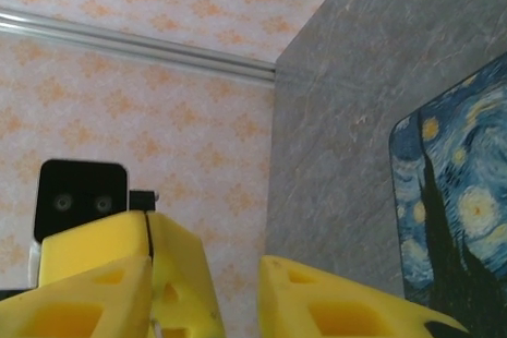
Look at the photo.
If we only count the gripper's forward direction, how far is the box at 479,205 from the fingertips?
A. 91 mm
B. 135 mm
A.
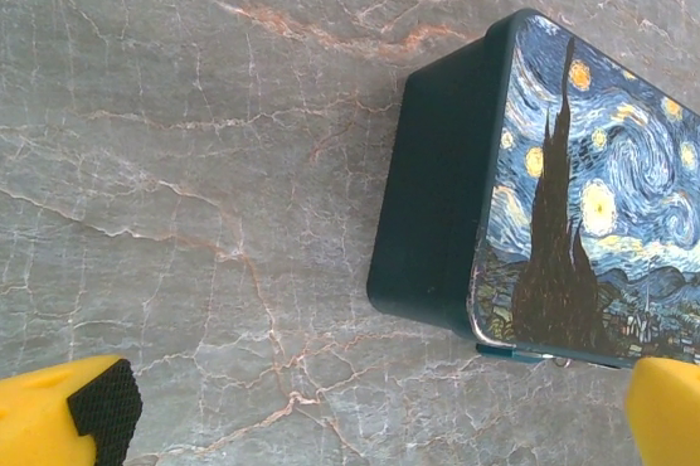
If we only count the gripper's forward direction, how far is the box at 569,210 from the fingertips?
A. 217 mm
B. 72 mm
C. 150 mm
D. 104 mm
D.
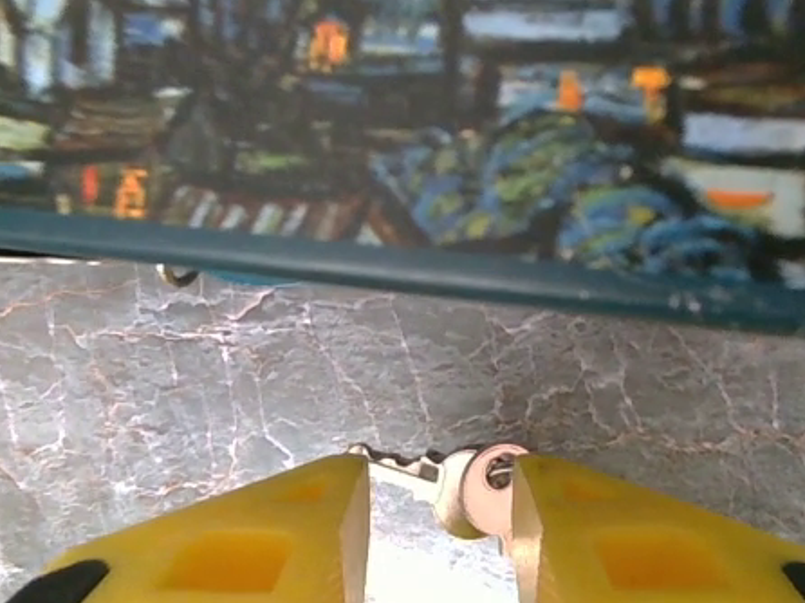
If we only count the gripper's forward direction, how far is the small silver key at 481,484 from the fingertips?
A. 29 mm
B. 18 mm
B.
